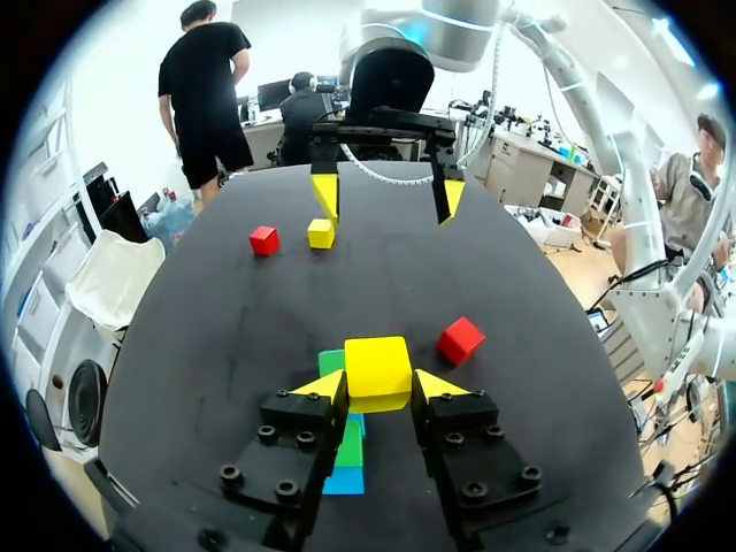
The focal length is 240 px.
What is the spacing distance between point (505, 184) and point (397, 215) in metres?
1.707

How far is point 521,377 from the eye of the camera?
20.6cm

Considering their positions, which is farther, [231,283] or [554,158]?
[554,158]

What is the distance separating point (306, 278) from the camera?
0.963 feet

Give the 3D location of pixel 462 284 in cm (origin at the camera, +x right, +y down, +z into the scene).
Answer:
(10.7, 0.4, 29.9)

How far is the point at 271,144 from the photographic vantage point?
2065 millimetres

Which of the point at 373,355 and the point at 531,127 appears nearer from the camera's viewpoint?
the point at 373,355

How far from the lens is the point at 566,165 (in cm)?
155.2

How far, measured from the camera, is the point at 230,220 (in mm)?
394

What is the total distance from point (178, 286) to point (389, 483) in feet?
1.192

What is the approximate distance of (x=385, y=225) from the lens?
1.257ft

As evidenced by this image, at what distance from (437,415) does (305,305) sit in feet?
0.730

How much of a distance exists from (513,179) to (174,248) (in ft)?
6.593

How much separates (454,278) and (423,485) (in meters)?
0.243

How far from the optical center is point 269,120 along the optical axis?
5.979ft

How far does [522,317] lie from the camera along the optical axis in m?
0.263

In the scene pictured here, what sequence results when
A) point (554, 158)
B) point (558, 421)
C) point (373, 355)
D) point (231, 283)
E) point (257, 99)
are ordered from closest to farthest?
point (373, 355), point (558, 421), point (231, 283), point (554, 158), point (257, 99)

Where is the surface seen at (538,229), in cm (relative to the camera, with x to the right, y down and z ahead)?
(124.9, -40.7, 156.9)

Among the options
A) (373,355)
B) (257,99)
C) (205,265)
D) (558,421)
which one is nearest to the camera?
(373,355)

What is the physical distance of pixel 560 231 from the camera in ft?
5.260

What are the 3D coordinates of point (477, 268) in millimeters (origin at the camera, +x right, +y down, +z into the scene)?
(139, -18, 323)

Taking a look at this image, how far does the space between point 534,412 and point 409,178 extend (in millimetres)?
520

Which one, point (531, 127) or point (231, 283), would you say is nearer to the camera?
point (231, 283)
